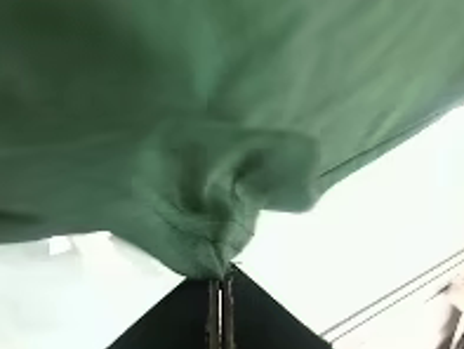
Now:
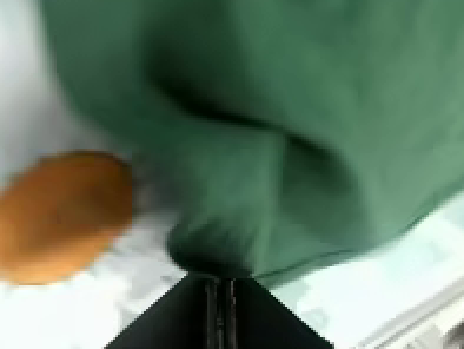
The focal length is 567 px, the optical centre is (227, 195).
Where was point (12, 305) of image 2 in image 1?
out of view
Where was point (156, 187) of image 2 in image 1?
out of view
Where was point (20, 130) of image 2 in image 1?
out of view
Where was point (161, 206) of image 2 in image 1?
out of view
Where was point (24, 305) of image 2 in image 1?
out of view
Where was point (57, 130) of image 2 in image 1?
out of view
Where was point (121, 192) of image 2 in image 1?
out of view
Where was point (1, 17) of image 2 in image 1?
out of view
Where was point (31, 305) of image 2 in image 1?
out of view
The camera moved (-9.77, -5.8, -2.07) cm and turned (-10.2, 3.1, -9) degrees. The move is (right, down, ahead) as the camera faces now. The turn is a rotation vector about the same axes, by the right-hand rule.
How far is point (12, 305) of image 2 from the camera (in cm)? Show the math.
Match in image 1: out of view, so can't triangulate
Depth: about 13.7 cm
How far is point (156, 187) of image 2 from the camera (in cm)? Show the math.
Match in image 1: out of view, so can't triangulate
Depth: about 14.0 cm
